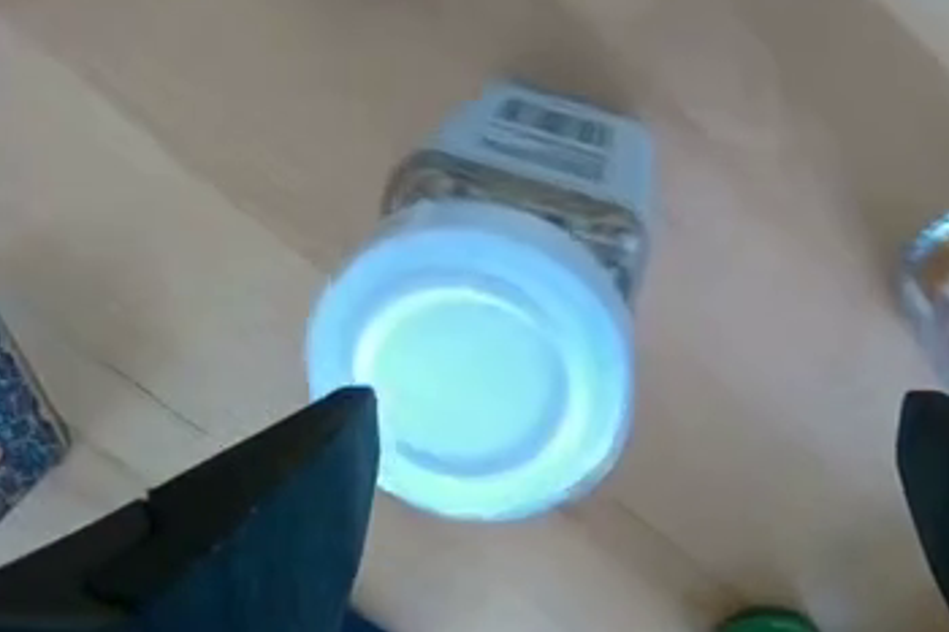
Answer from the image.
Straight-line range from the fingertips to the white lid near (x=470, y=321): 3 cm.
